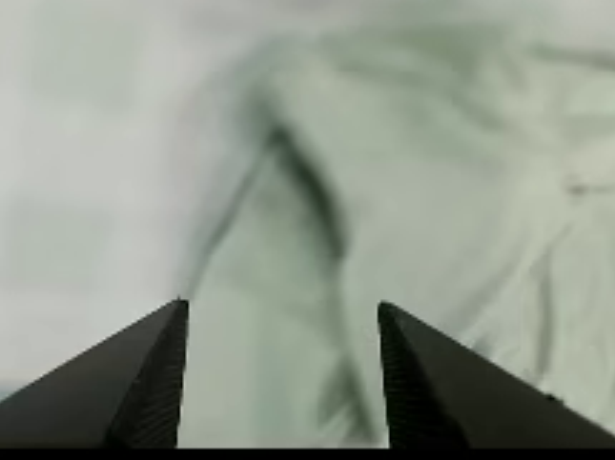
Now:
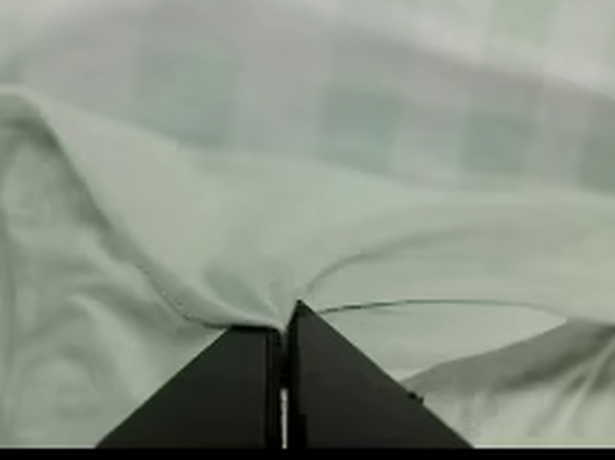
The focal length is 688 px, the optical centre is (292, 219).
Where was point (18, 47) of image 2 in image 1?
out of view
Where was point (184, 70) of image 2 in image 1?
out of view
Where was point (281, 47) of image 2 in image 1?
out of view
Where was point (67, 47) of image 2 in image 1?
out of view
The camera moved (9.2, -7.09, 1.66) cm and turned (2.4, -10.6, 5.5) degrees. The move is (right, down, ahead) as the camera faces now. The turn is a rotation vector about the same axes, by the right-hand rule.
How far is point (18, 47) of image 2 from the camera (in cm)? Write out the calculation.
Same point in image 1: out of view, so can't triangulate
Depth: about 23.4 cm
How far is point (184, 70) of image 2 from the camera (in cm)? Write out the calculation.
Same point in image 1: out of view, so can't triangulate
Depth: about 26.0 cm
